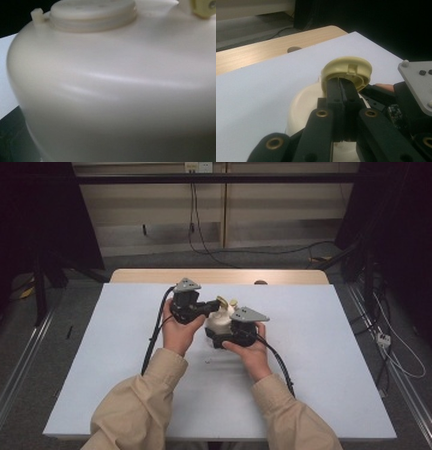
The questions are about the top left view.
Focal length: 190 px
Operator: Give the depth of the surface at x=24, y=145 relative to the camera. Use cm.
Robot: Approx. 6.7 centimetres.
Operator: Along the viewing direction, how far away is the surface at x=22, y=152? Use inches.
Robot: Approx. 2.6 inches.
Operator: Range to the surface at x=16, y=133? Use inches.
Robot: Approx. 2.5 inches.
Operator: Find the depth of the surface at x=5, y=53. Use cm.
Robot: Approx. 33.7 centimetres.
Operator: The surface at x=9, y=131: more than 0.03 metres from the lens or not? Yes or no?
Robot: Yes.
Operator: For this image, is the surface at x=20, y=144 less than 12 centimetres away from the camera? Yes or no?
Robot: Yes.
